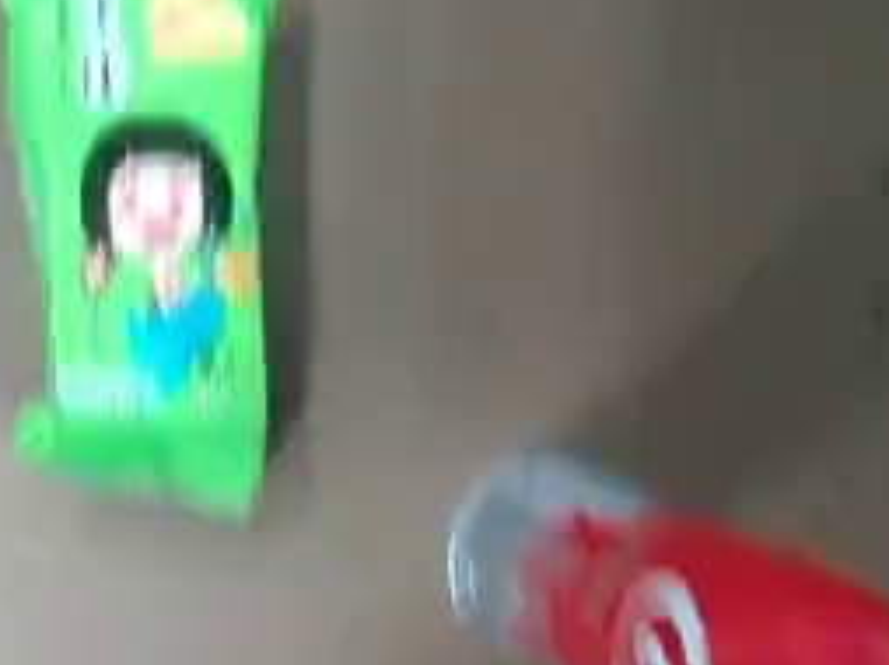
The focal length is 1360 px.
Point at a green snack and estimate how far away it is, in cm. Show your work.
Pixel: (138, 1)
Edge pixels: (25, 194), (253, 200)
Span in pixels = √((253 - 25)² + (200 - 194)²) = 228 px
Real span ≈ 4.8 cm
Distance = focal length · real span / span in pixels = 1360 · 4.8 / 228 = 28.6 cm
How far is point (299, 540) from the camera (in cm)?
34.0
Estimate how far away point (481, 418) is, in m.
0.346
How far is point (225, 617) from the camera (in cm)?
33.8
